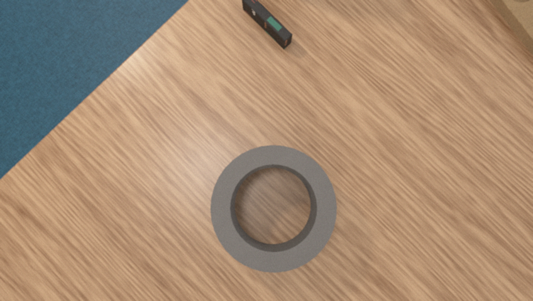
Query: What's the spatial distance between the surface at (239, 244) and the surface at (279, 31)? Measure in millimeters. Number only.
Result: 208
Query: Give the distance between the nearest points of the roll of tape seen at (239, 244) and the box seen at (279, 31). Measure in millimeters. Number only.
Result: 107
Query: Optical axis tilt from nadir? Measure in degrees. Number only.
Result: 6
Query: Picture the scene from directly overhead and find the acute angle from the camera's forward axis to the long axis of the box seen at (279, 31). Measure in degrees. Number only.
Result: 44
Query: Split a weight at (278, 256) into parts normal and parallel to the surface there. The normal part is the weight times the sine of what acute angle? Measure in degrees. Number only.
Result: 90
